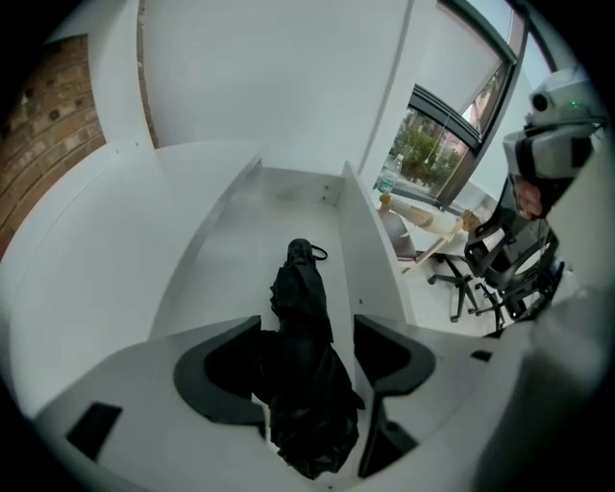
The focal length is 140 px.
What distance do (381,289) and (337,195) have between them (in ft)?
0.87

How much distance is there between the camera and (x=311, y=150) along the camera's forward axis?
0.57 meters

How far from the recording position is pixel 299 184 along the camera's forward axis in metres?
0.33

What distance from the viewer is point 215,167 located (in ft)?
0.59

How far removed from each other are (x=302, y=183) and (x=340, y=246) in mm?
175

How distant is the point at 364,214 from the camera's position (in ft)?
0.69

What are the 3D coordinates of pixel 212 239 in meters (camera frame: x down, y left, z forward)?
(-0.011, 0.179, 0.244)

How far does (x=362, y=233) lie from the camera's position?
0.687 feet

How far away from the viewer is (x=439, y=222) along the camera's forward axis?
12.94 inches

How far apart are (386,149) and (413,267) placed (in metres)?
0.58

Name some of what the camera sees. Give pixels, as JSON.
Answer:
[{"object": "umbrella", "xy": [299, 317]}]

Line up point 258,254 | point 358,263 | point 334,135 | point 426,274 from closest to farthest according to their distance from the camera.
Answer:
point 358,263 < point 258,254 < point 334,135 < point 426,274

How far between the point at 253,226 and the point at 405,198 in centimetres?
116.5

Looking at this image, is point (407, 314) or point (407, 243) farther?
point (407, 243)

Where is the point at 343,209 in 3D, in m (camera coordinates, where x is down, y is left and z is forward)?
(-0.078, -0.078, 0.306)

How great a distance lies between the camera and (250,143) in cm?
26.1

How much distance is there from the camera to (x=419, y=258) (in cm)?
59.4

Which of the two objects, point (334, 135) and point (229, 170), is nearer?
point (229, 170)
